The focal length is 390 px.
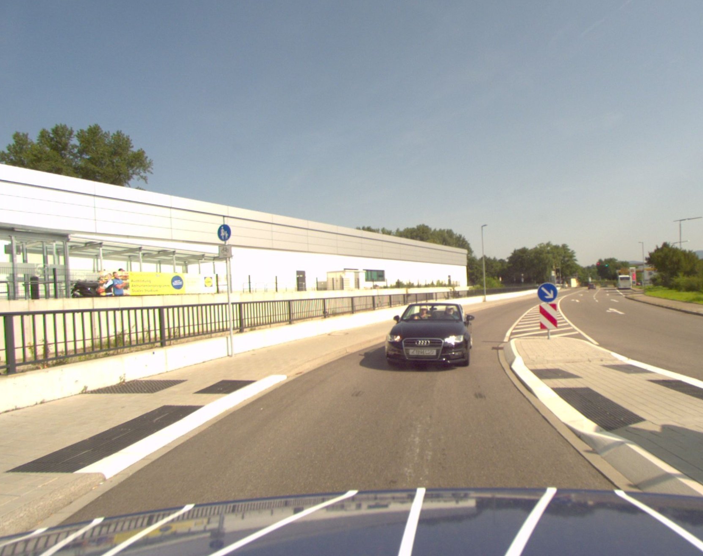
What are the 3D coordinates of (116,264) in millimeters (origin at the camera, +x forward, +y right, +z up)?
(26407, -13688, 753)

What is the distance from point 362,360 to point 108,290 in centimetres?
1264

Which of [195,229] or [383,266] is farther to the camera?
[383,266]

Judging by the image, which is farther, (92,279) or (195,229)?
(195,229)

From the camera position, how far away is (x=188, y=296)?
21123mm

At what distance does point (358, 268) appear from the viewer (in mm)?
44706

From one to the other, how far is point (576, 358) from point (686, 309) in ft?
65.6

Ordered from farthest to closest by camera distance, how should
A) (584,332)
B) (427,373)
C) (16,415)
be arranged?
1. (584,332)
2. (427,373)
3. (16,415)

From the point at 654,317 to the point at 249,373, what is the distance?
21312 millimetres

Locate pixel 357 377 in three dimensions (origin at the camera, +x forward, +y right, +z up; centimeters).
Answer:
(794, 18, -203)

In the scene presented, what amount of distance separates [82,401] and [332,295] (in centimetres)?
2646

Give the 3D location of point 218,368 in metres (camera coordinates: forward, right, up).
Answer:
(9.17, -2.82, -2.03)

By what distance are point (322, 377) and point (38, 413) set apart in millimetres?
4198

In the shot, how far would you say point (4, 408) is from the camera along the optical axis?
6.02 meters

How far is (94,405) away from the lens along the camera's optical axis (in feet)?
22.1

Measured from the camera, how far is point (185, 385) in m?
7.75

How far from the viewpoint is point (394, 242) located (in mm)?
50298

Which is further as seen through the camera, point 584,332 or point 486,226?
point 486,226

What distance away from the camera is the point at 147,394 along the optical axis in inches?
285

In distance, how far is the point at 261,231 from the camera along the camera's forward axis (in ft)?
113

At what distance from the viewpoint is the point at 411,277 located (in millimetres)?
53393

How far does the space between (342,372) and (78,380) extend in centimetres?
434

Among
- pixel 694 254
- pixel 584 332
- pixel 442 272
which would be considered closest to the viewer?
pixel 584 332
